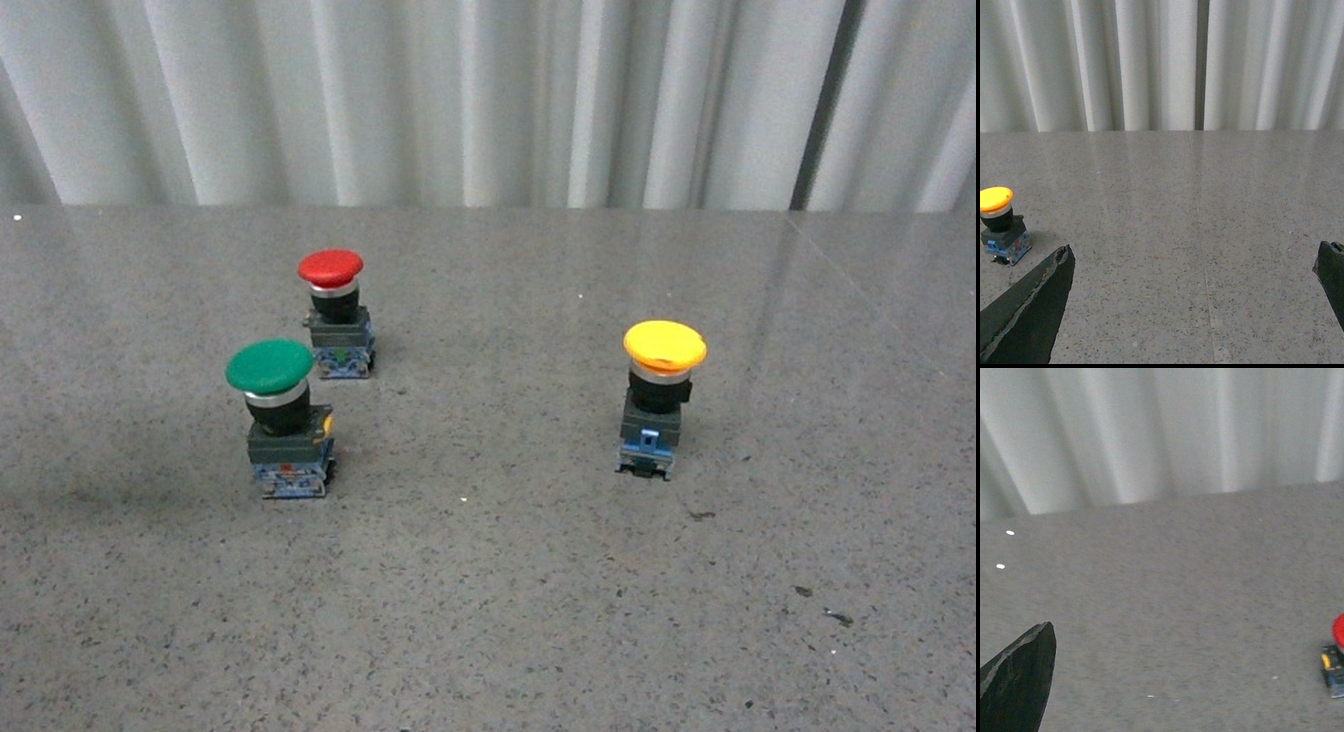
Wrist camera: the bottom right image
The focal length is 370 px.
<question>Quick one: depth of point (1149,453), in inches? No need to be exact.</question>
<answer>22 inches</answer>
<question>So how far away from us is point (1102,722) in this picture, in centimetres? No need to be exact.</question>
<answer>34 centimetres</answer>
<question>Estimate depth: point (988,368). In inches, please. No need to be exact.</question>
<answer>19 inches</answer>
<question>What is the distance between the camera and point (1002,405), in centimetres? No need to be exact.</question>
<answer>52 centimetres</answer>
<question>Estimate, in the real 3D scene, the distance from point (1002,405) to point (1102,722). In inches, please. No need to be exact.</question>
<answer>17 inches</answer>
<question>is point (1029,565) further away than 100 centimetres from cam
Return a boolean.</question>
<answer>false</answer>
